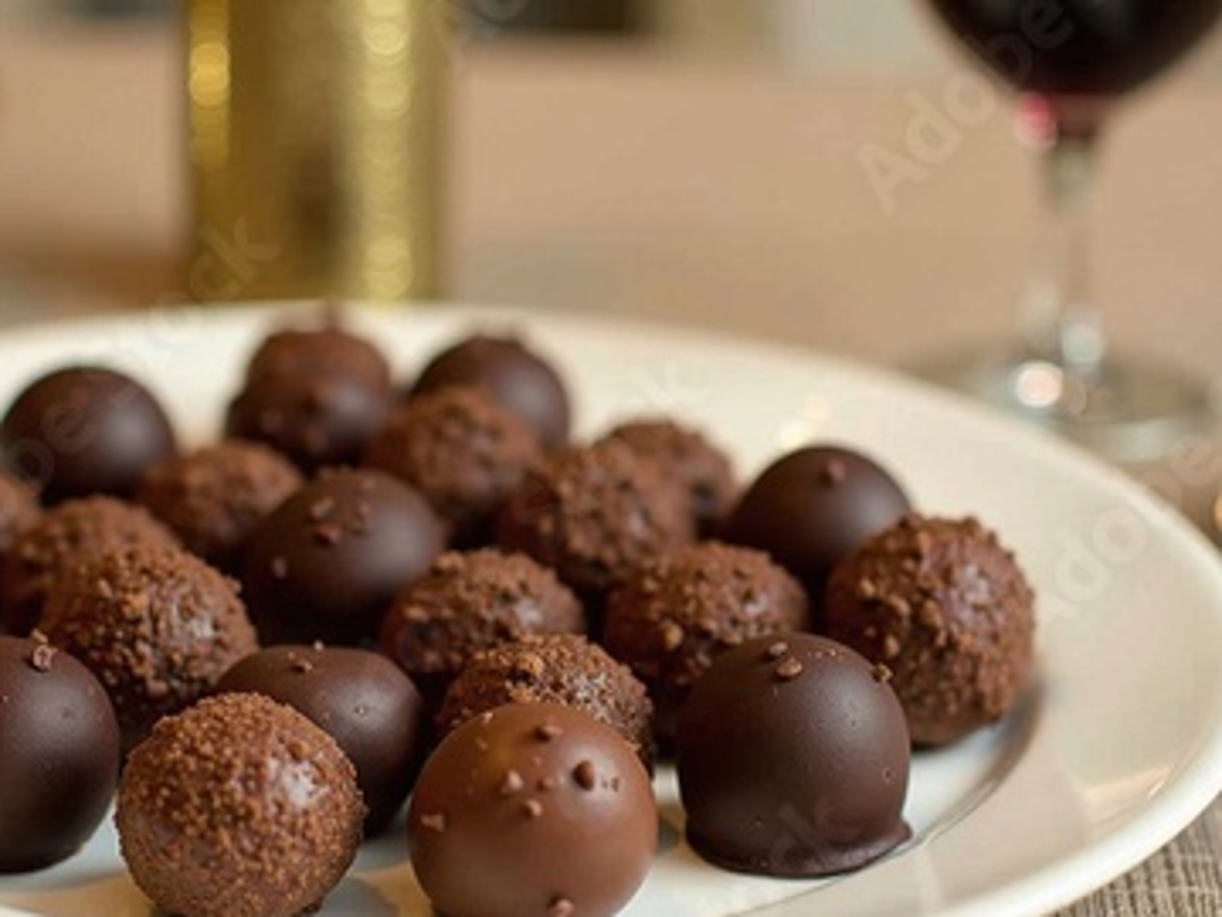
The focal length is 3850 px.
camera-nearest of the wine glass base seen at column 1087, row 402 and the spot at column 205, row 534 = spot at column 205, row 534
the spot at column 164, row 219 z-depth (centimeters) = 86.1
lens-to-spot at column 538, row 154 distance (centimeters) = 89.5
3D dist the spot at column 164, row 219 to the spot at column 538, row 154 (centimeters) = 9.2
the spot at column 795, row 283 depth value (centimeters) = 82.2
